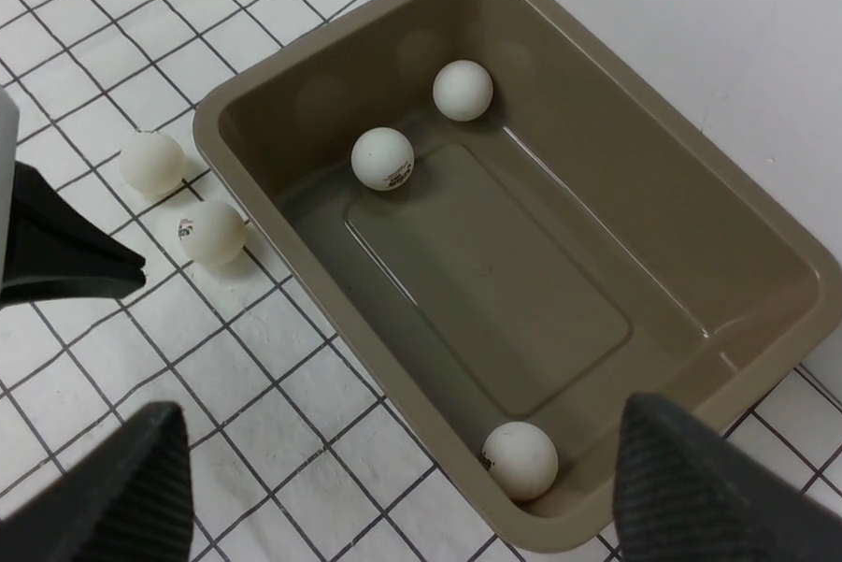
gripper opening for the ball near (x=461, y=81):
4.0 centimeters
